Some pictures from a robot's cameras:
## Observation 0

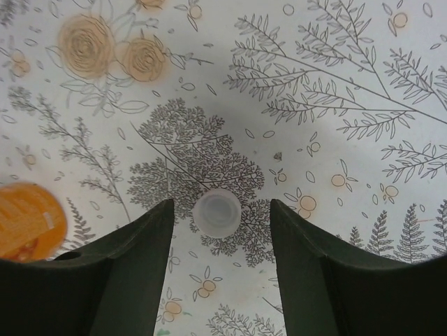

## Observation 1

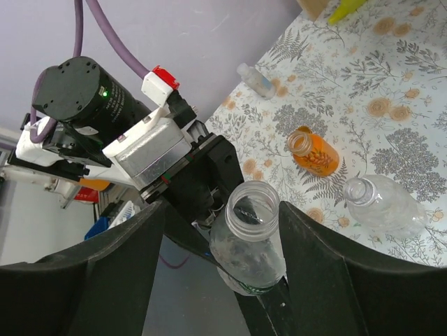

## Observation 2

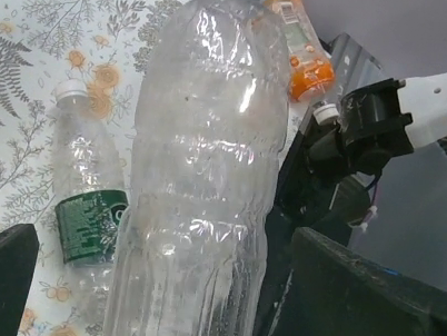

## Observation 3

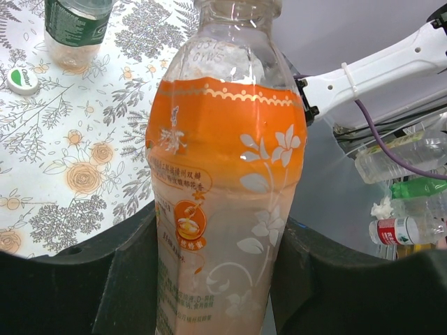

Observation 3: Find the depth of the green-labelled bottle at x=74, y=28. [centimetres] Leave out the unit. 30.6
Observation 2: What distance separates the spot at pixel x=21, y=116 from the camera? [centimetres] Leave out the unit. 41.8
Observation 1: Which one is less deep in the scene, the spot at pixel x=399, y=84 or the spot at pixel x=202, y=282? spot at pixel x=399, y=84
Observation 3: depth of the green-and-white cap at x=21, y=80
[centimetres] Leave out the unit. 32.5
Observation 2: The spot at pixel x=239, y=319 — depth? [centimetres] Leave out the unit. 16.0
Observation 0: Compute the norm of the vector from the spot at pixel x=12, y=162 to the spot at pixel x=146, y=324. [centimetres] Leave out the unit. 17.9
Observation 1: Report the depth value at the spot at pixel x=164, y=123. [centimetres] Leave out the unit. 16.3
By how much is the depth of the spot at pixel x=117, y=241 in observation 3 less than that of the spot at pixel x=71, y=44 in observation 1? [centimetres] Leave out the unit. 53.6
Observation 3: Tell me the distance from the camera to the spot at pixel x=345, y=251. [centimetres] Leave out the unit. 8.1
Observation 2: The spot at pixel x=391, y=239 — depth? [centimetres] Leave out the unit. 64.3
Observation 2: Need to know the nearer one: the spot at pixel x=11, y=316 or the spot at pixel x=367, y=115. spot at pixel x=11, y=316
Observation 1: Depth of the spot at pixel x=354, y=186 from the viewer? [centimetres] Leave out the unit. 29.3
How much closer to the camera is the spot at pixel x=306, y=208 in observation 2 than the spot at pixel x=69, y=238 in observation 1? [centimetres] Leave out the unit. 199.0
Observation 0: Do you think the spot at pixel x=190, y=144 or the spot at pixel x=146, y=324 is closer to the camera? spot at pixel x=146, y=324
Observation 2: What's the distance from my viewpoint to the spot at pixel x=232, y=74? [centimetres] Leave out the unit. 16.2
